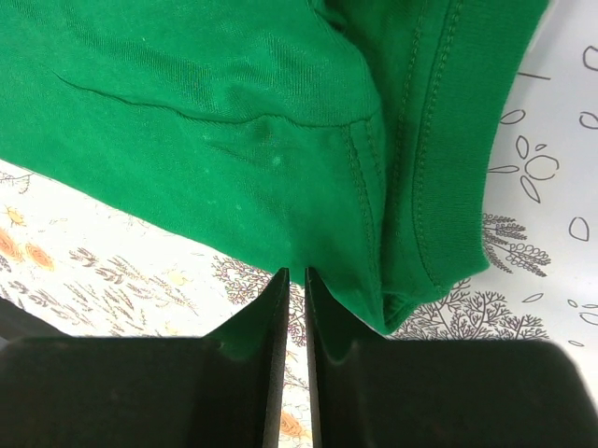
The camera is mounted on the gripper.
The 3D distance between the point at (x=574, y=34) and the point at (x=343, y=57) comes to 2.2in.
The image puts the point at (x=539, y=223) at a depth of 4.5in.
The distance between the camera and the point at (x=343, y=57) comes out to 3.8in.
